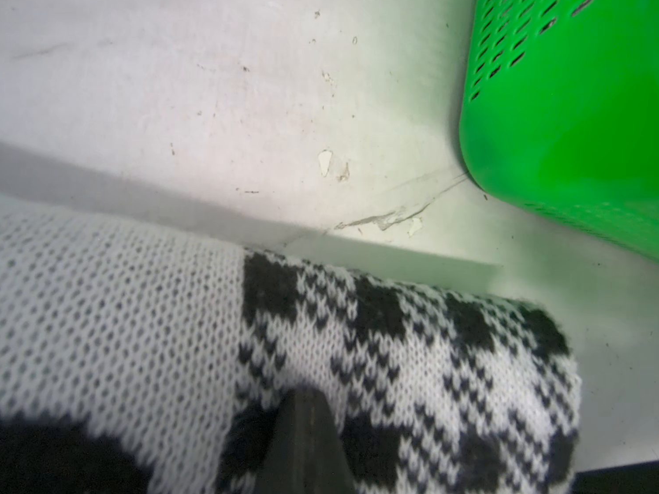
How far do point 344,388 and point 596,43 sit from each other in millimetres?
130

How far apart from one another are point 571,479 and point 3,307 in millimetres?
193

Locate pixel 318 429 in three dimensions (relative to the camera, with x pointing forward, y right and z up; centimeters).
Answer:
(7.6, -0.3, -4.3)

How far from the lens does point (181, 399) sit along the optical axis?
7.3 cm

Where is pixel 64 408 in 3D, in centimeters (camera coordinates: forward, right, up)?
(6.4, -6.0, -3.4)

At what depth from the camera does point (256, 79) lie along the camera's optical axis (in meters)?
0.123

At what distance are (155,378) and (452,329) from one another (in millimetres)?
98

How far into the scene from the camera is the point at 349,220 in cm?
13.6

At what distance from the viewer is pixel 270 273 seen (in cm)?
9.3

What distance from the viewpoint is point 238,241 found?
0.116m

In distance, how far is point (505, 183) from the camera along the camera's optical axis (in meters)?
0.145

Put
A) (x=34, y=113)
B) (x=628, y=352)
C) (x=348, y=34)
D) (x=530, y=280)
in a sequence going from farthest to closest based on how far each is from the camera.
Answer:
1. (x=628, y=352)
2. (x=530, y=280)
3. (x=348, y=34)
4. (x=34, y=113)

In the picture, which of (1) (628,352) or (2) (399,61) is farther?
(1) (628,352)

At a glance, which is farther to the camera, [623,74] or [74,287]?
[623,74]

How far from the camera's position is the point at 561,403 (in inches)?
4.80

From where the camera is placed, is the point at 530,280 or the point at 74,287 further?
the point at 530,280

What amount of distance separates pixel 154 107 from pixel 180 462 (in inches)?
4.30

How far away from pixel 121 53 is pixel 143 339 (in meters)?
0.099

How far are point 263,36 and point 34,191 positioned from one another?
10.3cm

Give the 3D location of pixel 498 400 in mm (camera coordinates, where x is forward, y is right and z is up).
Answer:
(113, 61, -52)

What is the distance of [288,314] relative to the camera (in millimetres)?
90

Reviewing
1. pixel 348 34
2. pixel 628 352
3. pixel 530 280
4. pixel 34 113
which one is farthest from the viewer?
pixel 628 352

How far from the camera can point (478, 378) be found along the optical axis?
0.112 m
